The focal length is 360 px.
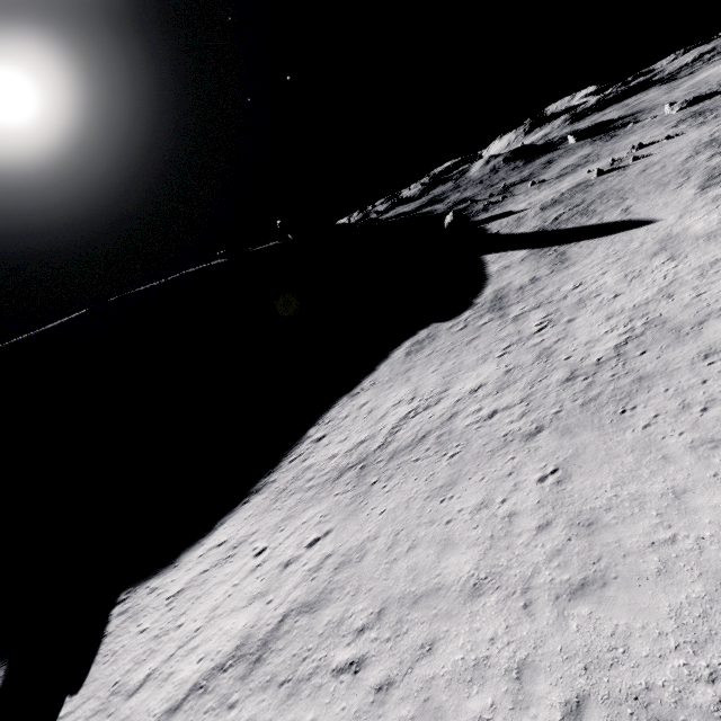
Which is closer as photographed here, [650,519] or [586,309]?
[650,519]

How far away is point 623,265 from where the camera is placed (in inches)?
1004

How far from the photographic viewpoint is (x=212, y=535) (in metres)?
21.0

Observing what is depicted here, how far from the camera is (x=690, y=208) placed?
27.7m

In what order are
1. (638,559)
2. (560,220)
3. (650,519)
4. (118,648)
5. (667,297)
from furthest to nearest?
1. (560,220)
2. (667,297)
3. (118,648)
4. (650,519)
5. (638,559)

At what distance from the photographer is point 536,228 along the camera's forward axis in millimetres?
44781

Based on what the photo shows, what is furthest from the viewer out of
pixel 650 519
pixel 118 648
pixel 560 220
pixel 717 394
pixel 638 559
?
pixel 560 220

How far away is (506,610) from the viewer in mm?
8680

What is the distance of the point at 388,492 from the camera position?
15523mm

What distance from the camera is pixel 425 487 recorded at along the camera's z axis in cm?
1447

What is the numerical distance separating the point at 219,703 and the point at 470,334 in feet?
80.2

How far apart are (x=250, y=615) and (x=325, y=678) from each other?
16.9 ft

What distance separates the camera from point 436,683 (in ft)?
26.5

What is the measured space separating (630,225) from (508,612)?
35255mm

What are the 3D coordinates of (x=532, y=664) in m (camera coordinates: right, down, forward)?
(3.55, 6.28, 7.46)

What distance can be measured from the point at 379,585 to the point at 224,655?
20.4 feet

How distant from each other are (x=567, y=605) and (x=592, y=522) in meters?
2.40

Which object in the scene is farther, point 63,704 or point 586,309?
point 586,309

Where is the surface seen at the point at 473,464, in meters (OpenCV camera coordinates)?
(4.44, 4.09, 14.13)

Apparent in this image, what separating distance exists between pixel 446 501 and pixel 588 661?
6.26 m

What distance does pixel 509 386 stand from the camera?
18078 millimetres

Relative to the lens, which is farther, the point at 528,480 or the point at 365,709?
the point at 528,480

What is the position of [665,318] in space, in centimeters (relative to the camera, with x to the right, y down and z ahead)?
(1420, -197, 1680)
